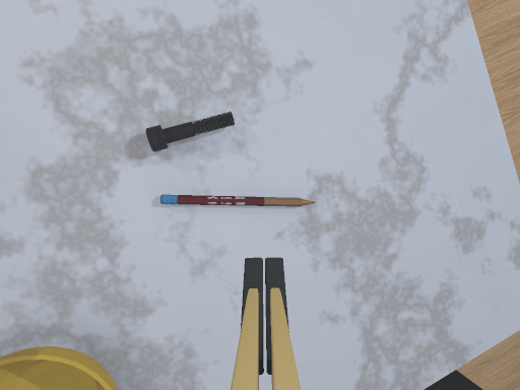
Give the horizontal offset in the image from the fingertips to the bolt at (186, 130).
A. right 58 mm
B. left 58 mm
B
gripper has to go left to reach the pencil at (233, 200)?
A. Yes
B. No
A
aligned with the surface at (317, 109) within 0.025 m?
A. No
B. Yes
A
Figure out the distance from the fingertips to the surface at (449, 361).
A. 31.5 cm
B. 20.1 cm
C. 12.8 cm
A
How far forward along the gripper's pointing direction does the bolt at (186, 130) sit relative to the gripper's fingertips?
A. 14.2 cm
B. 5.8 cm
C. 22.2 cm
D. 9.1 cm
A
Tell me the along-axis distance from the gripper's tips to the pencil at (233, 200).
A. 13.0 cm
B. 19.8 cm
A
